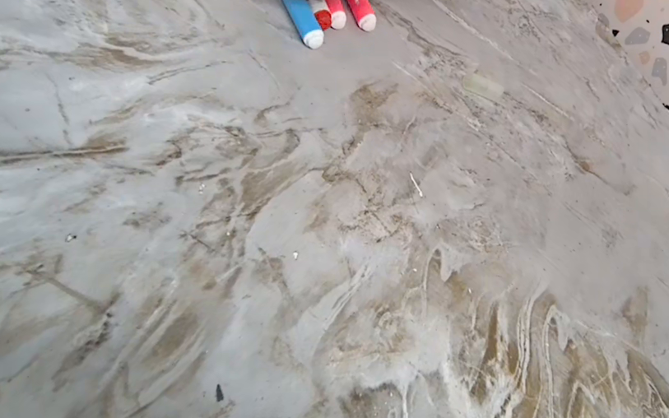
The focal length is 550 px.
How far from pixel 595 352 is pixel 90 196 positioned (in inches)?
12.47

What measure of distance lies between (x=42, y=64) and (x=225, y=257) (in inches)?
5.22

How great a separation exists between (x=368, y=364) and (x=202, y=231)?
10.4cm

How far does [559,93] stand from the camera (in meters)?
0.553

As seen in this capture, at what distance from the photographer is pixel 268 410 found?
0.865ft

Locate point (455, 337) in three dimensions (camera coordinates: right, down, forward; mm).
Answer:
(72, 70, 325)

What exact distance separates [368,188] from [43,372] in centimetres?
19.0

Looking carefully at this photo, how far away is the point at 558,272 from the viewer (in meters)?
0.397

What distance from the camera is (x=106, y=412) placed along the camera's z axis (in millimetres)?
239

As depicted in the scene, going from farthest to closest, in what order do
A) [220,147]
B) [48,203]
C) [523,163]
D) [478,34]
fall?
1. [478,34]
2. [523,163]
3. [220,147]
4. [48,203]

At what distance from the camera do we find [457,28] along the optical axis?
1.738 ft

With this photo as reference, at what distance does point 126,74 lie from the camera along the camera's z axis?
0.329 meters

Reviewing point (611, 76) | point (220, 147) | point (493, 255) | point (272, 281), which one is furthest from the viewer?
point (611, 76)

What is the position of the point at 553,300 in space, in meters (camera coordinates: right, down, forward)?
(0.155, 0.061, 0.379)

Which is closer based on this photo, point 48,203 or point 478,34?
point 48,203

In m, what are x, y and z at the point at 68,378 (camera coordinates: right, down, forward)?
(-0.097, 0.058, 0.240)

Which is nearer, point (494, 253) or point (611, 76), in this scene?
point (494, 253)

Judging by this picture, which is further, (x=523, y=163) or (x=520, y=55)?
(x=520, y=55)

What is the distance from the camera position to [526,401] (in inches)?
12.69

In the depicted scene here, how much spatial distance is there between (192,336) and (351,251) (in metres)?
0.098

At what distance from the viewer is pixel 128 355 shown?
25.3 centimetres

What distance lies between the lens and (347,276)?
12.49 inches

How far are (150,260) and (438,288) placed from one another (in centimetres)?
16.1
